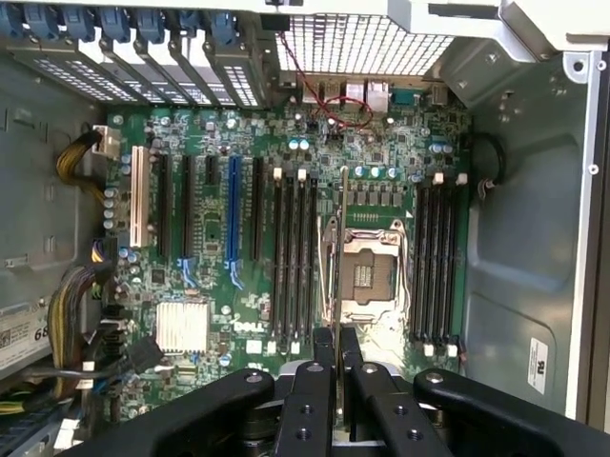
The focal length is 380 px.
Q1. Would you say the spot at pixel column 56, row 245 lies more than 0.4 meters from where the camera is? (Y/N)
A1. N.

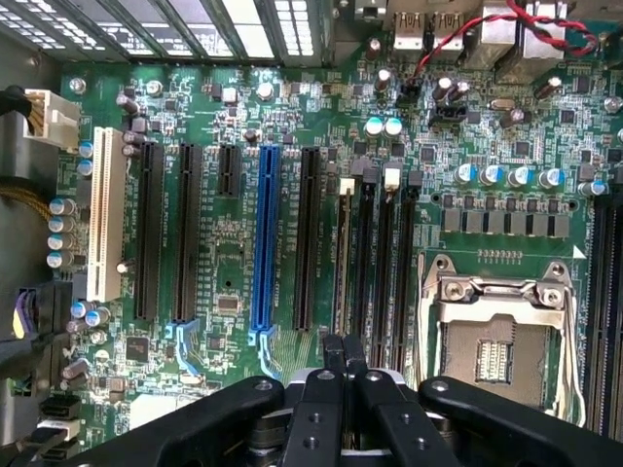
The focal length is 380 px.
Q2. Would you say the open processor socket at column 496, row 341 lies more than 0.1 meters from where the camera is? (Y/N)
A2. Y.

